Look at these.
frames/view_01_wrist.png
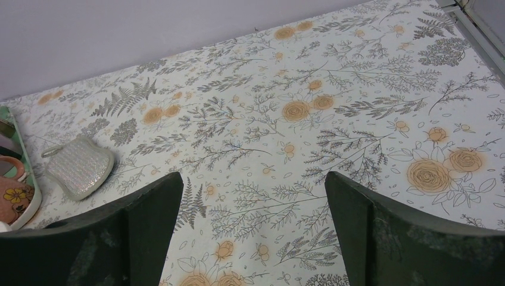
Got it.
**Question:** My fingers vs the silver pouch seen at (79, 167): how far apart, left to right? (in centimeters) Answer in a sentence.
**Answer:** The off-center distance of the silver pouch seen at (79, 167) from the gripper centerline is 28.9 cm left.

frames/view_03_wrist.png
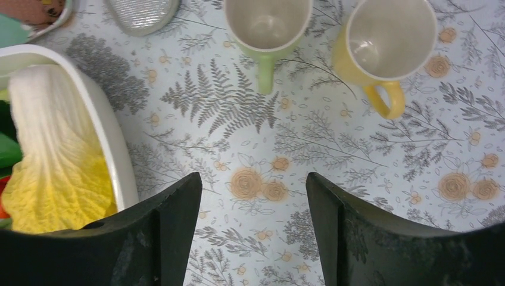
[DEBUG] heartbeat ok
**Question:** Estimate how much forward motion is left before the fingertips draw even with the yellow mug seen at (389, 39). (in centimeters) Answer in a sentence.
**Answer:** The along-axis distance from the fingertips to the yellow mug seen at (389, 39) works out to 20.3 cm.

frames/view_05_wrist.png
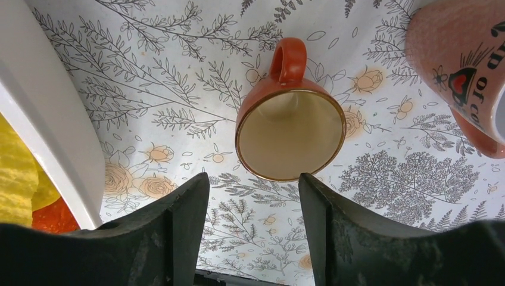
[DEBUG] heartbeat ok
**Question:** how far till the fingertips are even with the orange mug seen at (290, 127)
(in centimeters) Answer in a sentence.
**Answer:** Along the gripper's pointing direction, the orange mug seen at (290, 127) lies ahead of the fingertips by 3.8 cm.

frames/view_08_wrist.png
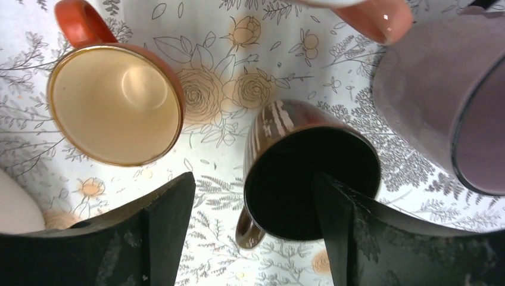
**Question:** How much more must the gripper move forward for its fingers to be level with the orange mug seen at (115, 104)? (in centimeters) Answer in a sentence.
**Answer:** Only counting the approach direction, the orange mug seen at (115, 104) is forward of the fingertip plane by 3.5 cm.

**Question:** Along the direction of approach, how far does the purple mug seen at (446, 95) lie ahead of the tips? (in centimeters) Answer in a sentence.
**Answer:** Counting only the direction the gripper points, the purple mug seen at (446, 95) is ahead of the jaw tips by 1.3 cm.

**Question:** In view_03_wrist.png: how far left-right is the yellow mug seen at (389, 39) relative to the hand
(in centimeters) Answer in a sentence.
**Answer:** With respect to the gripper tips, the lateral displacement of the yellow mug seen at (389, 39) is 15.7 cm right.

